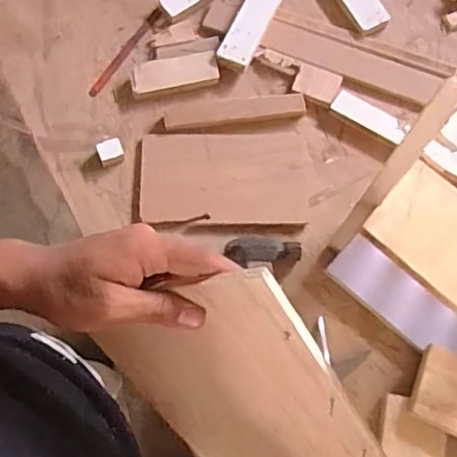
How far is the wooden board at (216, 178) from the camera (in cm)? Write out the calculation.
Endpoints: (138, 178), (313, 178)
Physical size ≈ 22.5 cm
Size in the image = 313 - 138 = 175 px
Focal length ≈ 590 px
Distance from the camera = focal length · physical size / size in the image = 590 · 22.5 / 175 = 75.9 cm
